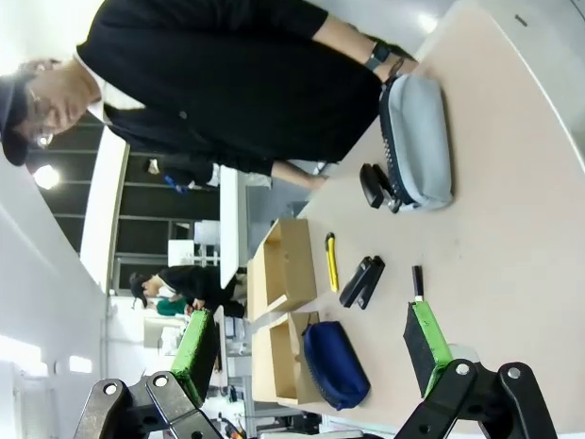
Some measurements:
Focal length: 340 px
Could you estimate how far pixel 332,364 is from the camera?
About 68.3 cm from the camera.
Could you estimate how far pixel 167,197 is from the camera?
About 609.5 cm from the camera.
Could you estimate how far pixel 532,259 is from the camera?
About 33.5 cm from the camera.
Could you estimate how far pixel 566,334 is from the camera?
About 27.5 cm from the camera.
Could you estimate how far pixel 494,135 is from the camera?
About 39.4 cm from the camera.
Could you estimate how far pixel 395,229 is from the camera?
About 60.2 cm from the camera.
